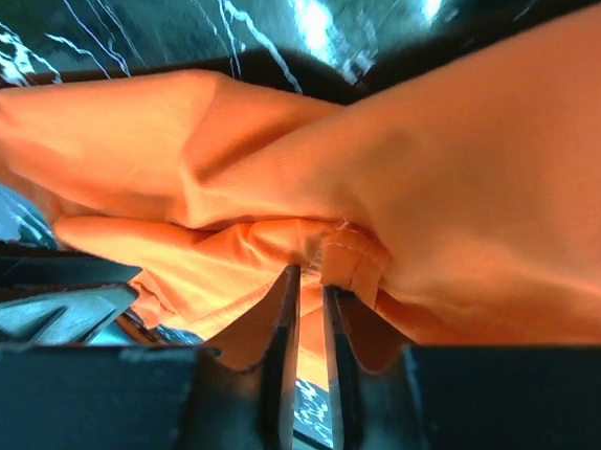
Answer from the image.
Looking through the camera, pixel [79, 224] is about 21.5 cm away.
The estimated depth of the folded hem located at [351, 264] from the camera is 11.8 cm.
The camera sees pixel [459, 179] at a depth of 8.8 cm.
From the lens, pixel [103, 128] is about 15.6 cm away.
